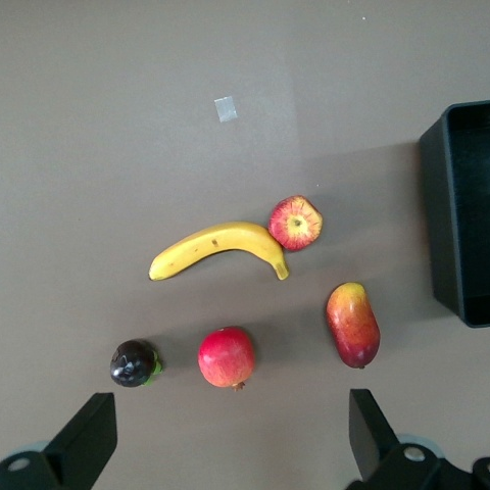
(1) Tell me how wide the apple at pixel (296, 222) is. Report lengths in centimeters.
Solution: Probably around 6.4 cm.
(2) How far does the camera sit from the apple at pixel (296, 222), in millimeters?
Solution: I'd estimate 495 mm.
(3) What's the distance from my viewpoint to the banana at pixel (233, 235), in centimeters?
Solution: I'd estimate 51.9 cm.
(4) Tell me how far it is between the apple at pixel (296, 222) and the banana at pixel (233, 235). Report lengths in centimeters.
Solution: My estimate is 8.6 cm.
